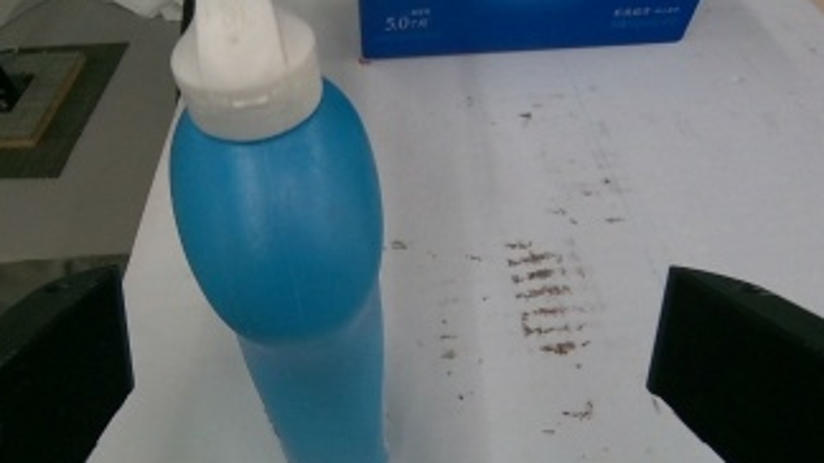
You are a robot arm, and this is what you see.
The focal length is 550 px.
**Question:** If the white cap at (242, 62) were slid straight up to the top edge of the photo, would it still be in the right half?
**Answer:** no

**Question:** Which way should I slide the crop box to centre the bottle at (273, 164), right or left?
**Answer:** left

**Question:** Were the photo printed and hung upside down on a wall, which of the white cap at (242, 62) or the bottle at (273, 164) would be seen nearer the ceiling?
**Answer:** the bottle

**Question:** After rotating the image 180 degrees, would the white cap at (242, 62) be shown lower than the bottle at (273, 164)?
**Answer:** yes

